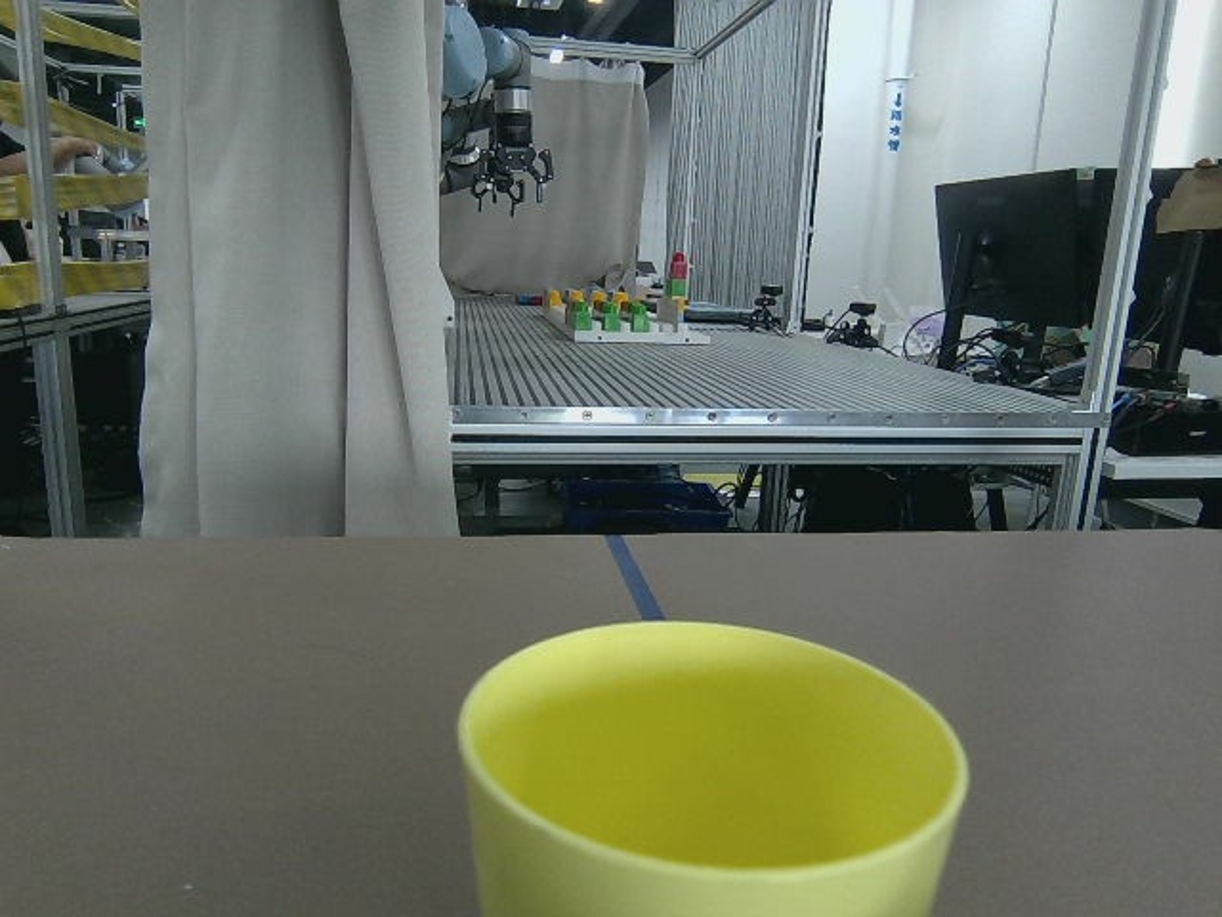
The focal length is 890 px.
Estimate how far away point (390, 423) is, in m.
0.974
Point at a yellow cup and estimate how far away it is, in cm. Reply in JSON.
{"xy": [745, 791], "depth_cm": 18.2}
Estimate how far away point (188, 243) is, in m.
0.923
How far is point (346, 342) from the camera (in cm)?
99.1
